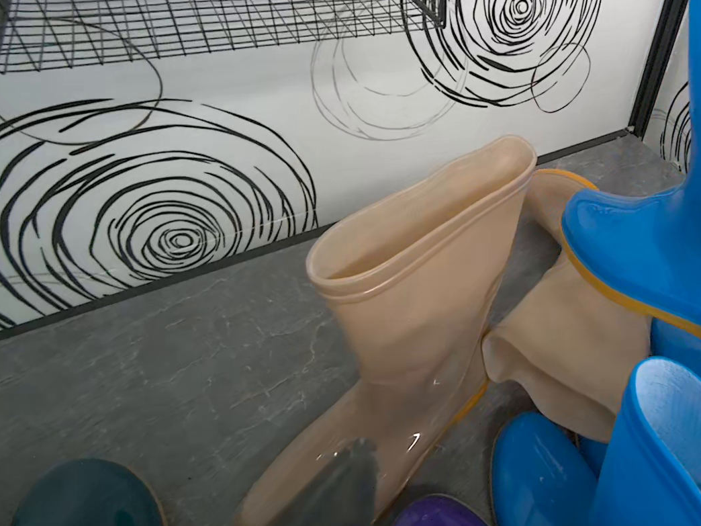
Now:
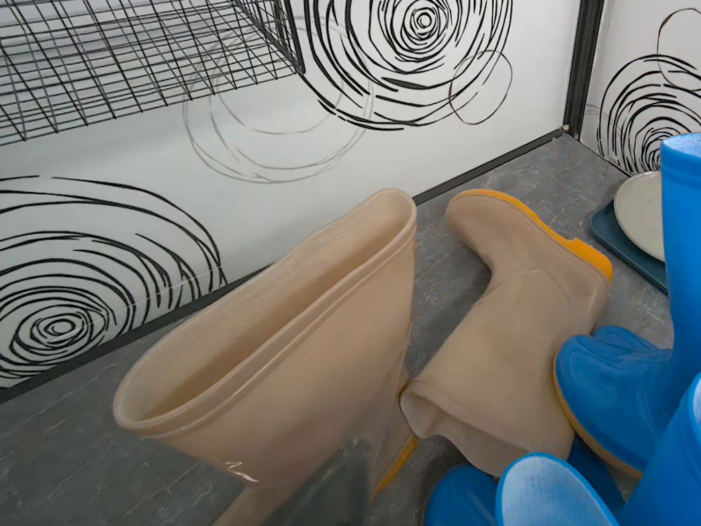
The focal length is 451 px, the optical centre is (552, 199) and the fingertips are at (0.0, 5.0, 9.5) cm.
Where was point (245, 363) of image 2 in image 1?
[399, 255]
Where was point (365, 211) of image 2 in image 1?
[490, 153]
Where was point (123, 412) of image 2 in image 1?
[313, 272]
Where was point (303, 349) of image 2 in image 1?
[436, 260]
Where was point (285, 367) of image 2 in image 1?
[424, 269]
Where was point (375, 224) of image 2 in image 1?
[498, 165]
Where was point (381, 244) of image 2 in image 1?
[499, 184]
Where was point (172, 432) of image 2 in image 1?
[345, 297]
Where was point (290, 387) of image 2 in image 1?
[425, 291]
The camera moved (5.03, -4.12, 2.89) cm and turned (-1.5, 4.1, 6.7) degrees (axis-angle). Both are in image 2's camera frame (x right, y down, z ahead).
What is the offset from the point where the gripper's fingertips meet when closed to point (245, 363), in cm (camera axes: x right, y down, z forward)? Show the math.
Match in image 1: (399, 255)
Lens distortion: small
Corrected for the turn = (399, 255) rotated by (1.5, -4.1, -6.7) degrees = (370, 264)
Parallax in x = 370 - 245 = 125 px
Pixels from centre = 370 - 552 = -182 px
Depth = (focal length * move right - pixels from centre * move ahead) / parallax = (451 * 5.03 - (-182) * 2.89) / 125 = (2268.53 - (-525.98)) / 125 = 2794.51 / 125 = 22.4 cm
Right of the camera: about -15.3 cm
Down from the camera: about 7.6 cm
From the fingertips = (right, down, depth) - fingertips = (-15.3, 7.6, 22.4) - (0.0, 5.0, 9.5) = (-15.3, 2.6, 12.9) cm
Is that point where the fingertips would close? no
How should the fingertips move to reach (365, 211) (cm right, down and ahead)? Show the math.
Match in image 1: (490, 153)
Lens distortion: small
Corrected for the turn = (490, 153) rotated by (1.5, -4.1, -6.7) degrees = (451, 150)
Parallax in x = 451 - 365 = 86 px
Pixels from centre = 451 - 552 = -101 px
Depth = (focal length * move right - pixels from centre * move ahead) / parallax = (451 * 5.03 - (-101) * 2.89) / 86 = (2268.53 - (-291.89)) / 86 = 2560.42 / 86 = 29.8 cm
Right of the camera = (x - centre x) * depth / focal length = (365 - 552) * 29.8 / 451 = -12.4 cm
Down from the camera = (y - centre y) * depth / focal length = (211 - 199) * 29.8 / 451 = 0.8 cm
From the fingertips = (right, down, depth) - fingertips = (-12.4, 0.8, 29.8) - (0.0, 5.0, 9.5) = (-12.4, -4.2, 20.3) cm
Is that point where the fingertips would close? no
